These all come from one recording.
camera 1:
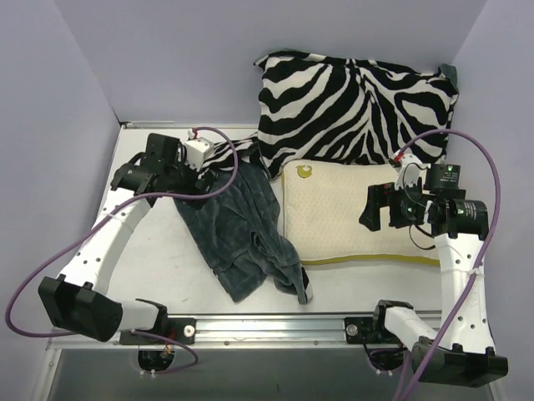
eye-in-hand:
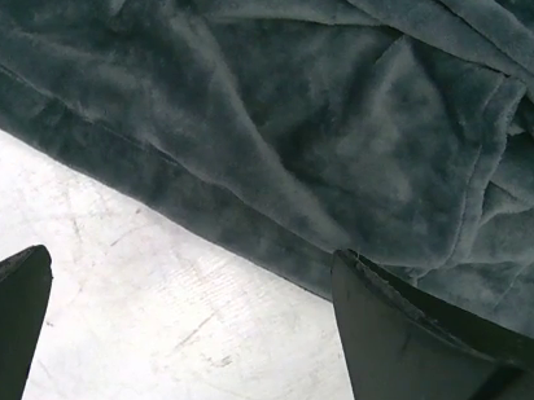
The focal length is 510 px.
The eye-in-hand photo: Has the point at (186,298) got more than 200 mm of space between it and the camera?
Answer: yes
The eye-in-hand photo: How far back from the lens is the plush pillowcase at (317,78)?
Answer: roughly 328 mm
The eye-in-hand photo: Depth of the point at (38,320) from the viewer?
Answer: roughly 134 mm
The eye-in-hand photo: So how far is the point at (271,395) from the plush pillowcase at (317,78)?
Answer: roughly 234 mm
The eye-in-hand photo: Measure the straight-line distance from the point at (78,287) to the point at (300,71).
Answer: roughly 218 mm
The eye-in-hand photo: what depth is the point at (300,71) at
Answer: roughly 328 mm
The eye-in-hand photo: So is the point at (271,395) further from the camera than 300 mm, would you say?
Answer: yes
